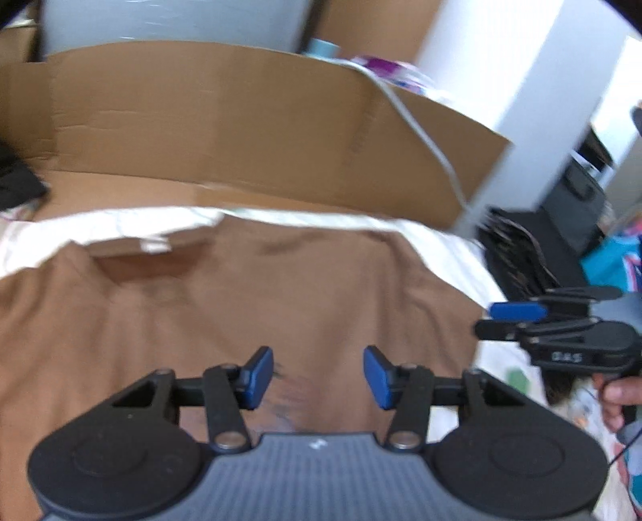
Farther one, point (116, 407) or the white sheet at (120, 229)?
The white sheet at (120, 229)
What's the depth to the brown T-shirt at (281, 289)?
~28.3 centimetres
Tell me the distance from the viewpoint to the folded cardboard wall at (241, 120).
~36.5 centimetres
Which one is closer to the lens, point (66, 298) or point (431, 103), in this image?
Point (66, 298)
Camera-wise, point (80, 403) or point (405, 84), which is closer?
Point (80, 403)
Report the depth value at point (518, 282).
~38.1 centimetres
